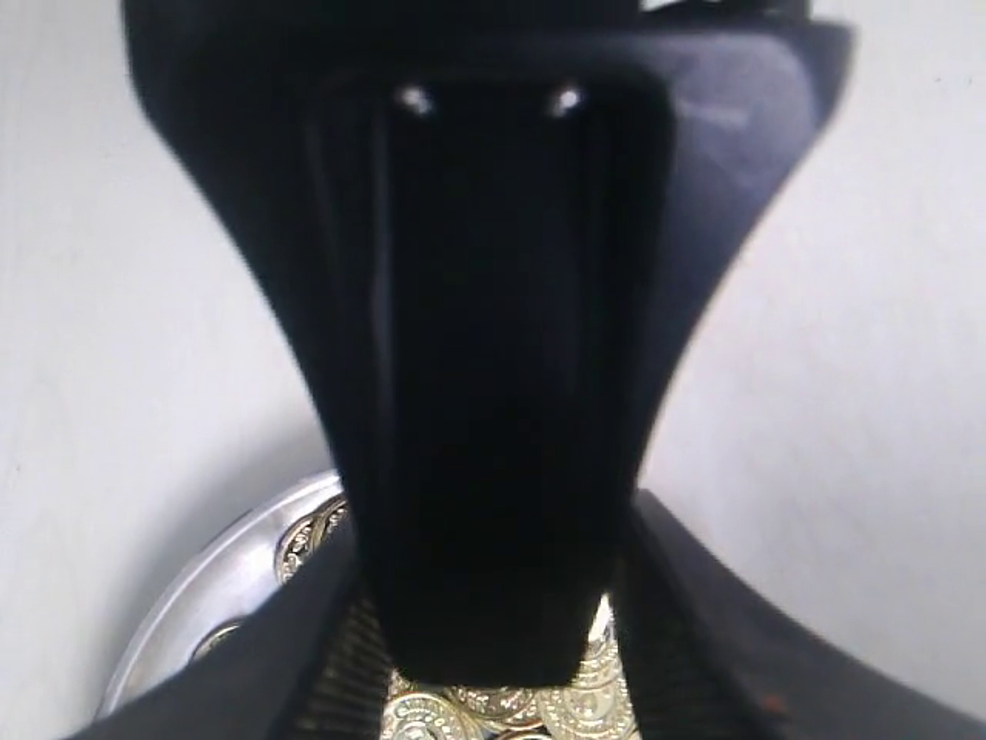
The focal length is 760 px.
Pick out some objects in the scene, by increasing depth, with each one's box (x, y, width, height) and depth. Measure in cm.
gold coin: [447, 688, 95, 43], 24.1 cm
gold coin: [536, 680, 100, 60], 24.2 cm
silver metal bowl: [97, 472, 245, 245], 24.4 cm

